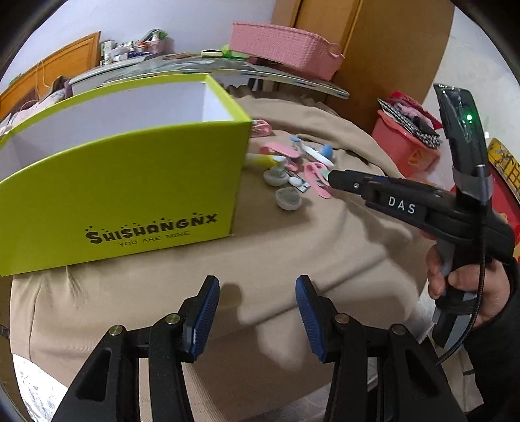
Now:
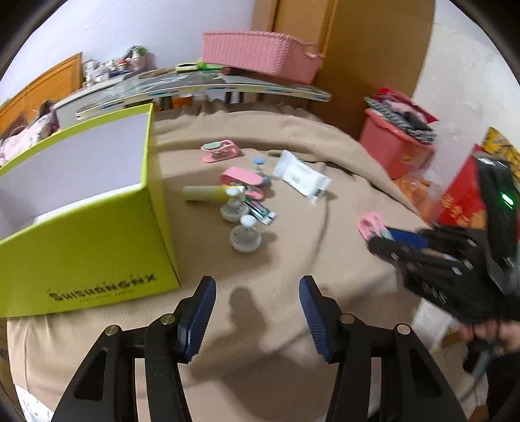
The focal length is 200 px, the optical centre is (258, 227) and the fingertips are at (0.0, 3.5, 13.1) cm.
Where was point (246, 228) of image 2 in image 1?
[292, 188]
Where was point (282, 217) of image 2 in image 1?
[315, 187]
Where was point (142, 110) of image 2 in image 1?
[195, 77]
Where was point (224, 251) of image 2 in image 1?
[268, 208]
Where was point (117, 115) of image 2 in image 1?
[171, 77]
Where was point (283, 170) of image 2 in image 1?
[311, 151]
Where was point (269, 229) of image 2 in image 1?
[304, 196]
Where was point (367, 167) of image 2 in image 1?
[381, 159]
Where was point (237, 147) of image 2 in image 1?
[270, 127]
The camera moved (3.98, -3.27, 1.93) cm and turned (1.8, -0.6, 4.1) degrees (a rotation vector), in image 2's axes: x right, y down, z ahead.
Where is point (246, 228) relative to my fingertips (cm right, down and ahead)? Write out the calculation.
Match in image 1: (292, 188)
Lens distortion: small
Without the rotation = (292, 188) rotated by (-1.8, 0.6, -4.1) degrees = (291, 192)
Disparity in x = 291 - 246 = 45 px
Pixels from centre = 291 - 258 = 33 px
Depth = (focal length * move right - pixels from centre * move ahead) / disparity = (200 * 3.98 - 33 * 1.93) / 45 = (796 - 63.69) / 45 = 732.31 / 45 = 16.3 cm
Right of the camera = (x - centre x) * depth / focal length = (246 - 258) * 16.3 / 200 = -1.0 cm
Down from the camera = (y - centre y) * depth / focal length = (228 - 227) * 16.3 / 200 = 0.1 cm
Offset = (right, down, depth) - fingertips = (-1.0, 0.1, 16.3) - (0.0, 3.5, 13.1) = (-1.0, -3.4, 3.2) cm
If I closed now, would that point be between the fingertips? no
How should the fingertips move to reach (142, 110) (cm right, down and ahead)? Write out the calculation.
Match in image 1: (195, 77)
Lens distortion: too large to triangulate
Depth: about 14.8 cm
Right of the camera: about -11.5 cm
Down from the camera: about -11.6 cm
Offset = (right, down, depth) - fingertips = (-11.5, -11.6, 14.8) - (0.0, 3.5, 13.1) = (-11.5, -15.1, 1.7) cm
If I closed now, would that point be between the fingertips? no
